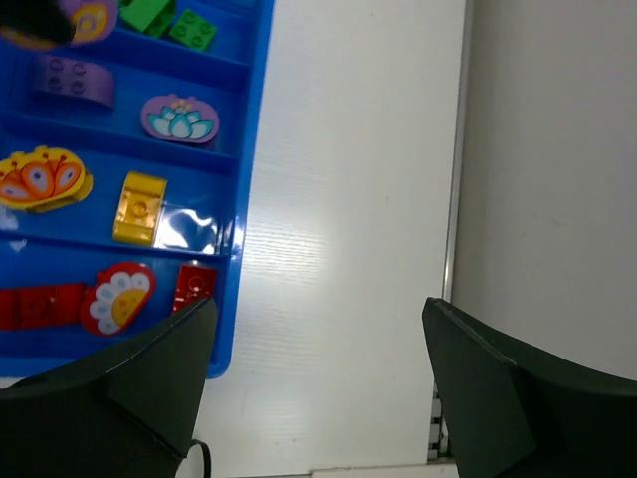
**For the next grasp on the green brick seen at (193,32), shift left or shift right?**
left

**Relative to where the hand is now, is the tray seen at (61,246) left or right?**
left

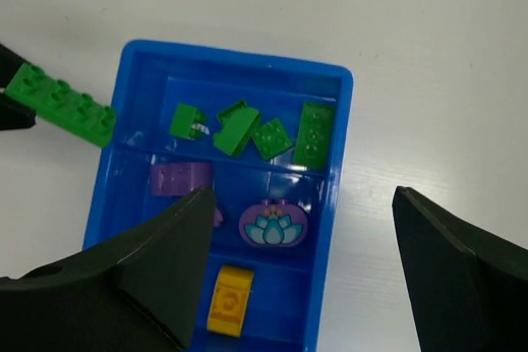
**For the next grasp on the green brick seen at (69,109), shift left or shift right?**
left

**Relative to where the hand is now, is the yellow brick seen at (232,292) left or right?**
left

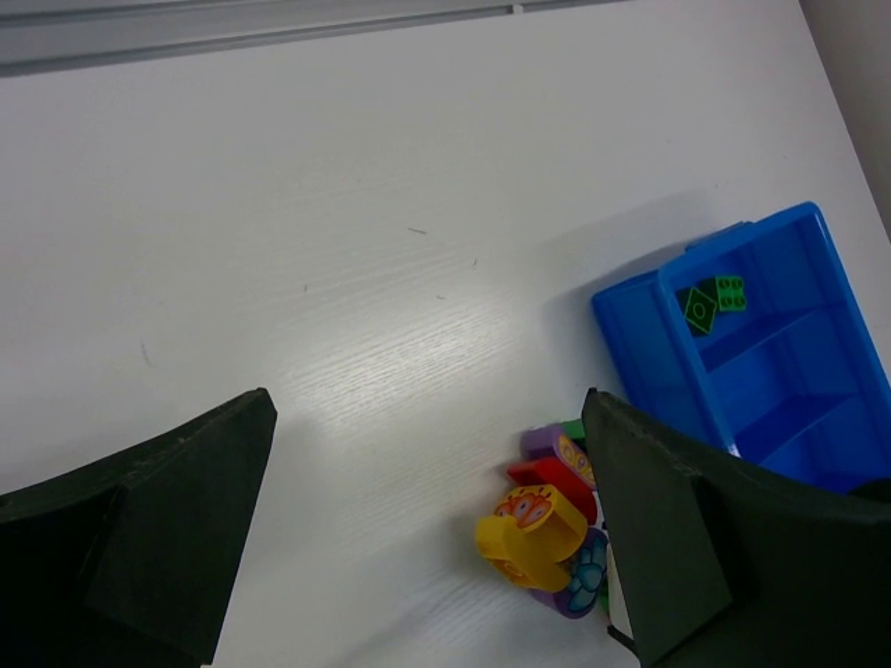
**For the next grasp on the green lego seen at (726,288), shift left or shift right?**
right

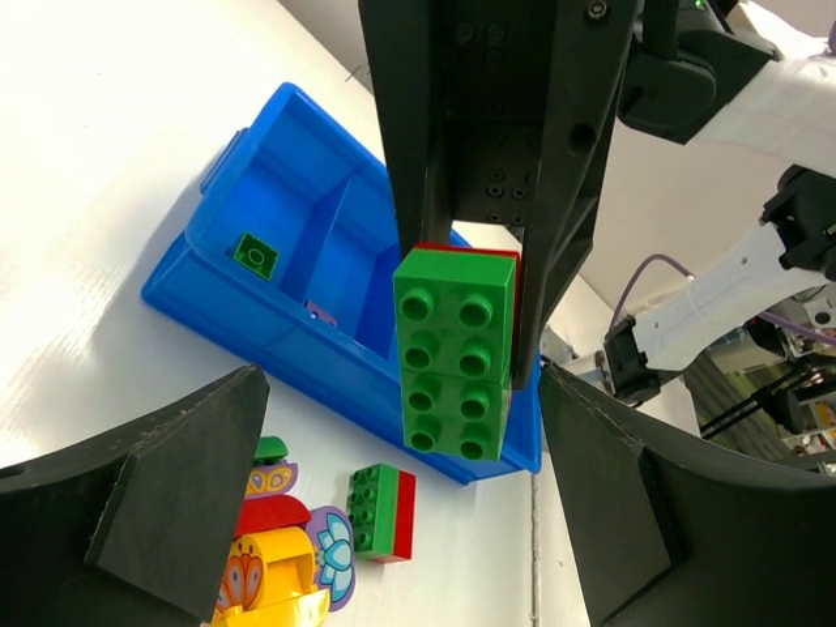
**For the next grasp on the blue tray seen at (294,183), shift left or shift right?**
left

